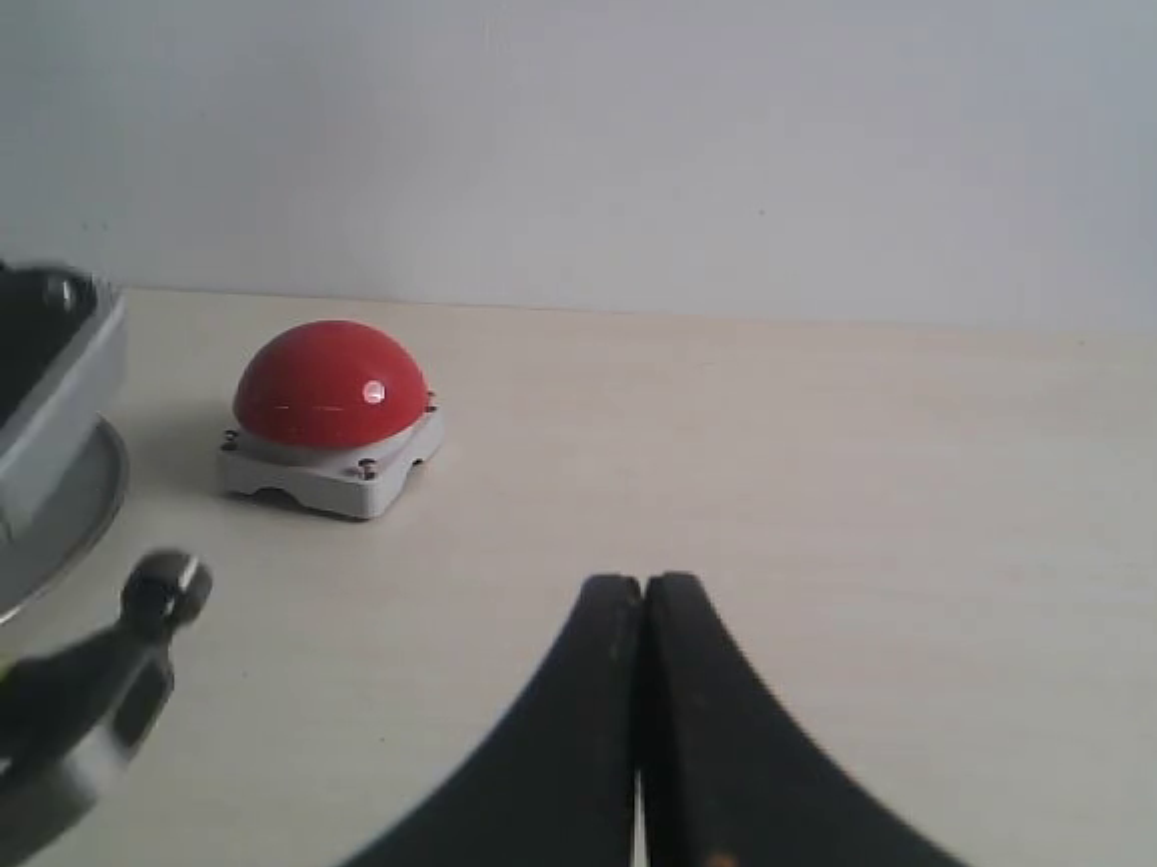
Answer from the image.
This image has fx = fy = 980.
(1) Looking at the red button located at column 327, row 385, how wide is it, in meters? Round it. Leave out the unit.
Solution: 0.08
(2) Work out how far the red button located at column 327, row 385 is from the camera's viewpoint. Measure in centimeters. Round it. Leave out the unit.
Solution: 46
